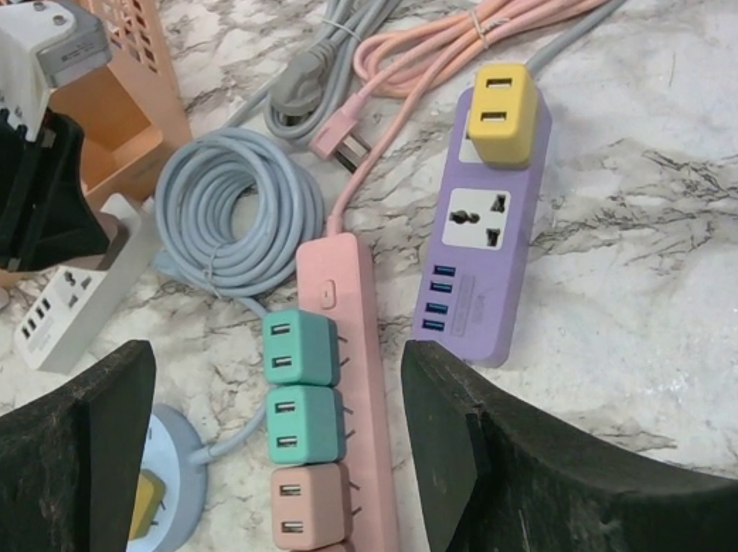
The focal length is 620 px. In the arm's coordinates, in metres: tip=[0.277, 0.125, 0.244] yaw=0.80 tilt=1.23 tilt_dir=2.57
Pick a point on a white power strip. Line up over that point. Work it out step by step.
White power strip: pixel (84, 293)
Going straight down, the gripper lands at: (498, 414)
Error right in the picture ≈ -0.305 m
Error up in the picture ≈ 0.106 m
Picture right, in the arm's axes = (cos(yaw), sin(yaw)) = (cos(0.80), sin(0.80)) = (0.697, 0.717)
Picture up, in the arm's axes = (-sin(yaw), cos(yaw)) = (-0.717, 0.697)
Move = error right × picture right + error up × picture up = -0.305 × (0.697, 0.717) + 0.106 × (-0.717, 0.697) = (-0.289, -0.145) m
Target = tip + move = (0.277, 0.125) + (-0.289, -0.145) = (-0.012, -0.020) m
Distance to move = √((-0.289)² + (-0.145)²) = 0.323 m
Lined up to begin with (within 0.02 m)? 0.323 ≥ 0.02, so no
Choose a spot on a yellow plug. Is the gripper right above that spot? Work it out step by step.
Yellow plug: pixel (500, 128)
Going straight down, the gripper lands at: (498, 414)
Error right in the picture ≈ 0.032 m
Error up in the picture ≈ 0.130 m
Picture right, in the arm's axes = (cos(yaw), sin(yaw)) = (cos(0.80), sin(0.80)) = (0.697, 0.717)
Picture up, in the arm's axes = (-sin(yaw), cos(yaw)) = (-0.717, 0.697)
Move = error right × picture right + error up × picture up = 0.032 × (0.697, 0.717) + 0.130 × (-0.717, 0.697) = (-0.071, 0.114) m
Target = tip + move = (0.277, 0.125) + (-0.071, 0.114) = (0.206, 0.239) m
Distance to move = √((-0.071)² + 0.114²) = 0.134 m
Lined up (within 0.02 m)? 0.134 ≥ 0.02, so no
